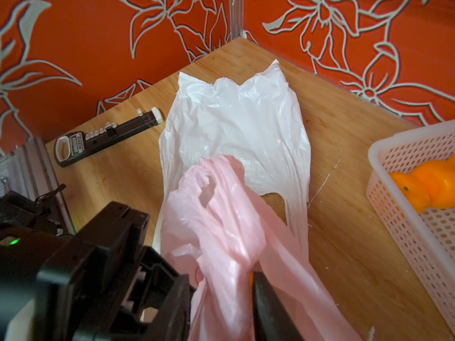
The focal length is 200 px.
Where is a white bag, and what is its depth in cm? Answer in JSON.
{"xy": [242, 121], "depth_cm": 48.2}
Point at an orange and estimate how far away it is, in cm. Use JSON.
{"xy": [448, 181], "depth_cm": 30.8}
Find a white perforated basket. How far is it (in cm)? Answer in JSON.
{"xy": [449, 258], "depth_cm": 22.5}
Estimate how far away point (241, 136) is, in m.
0.472
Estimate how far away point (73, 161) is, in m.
0.489
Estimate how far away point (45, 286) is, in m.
0.090
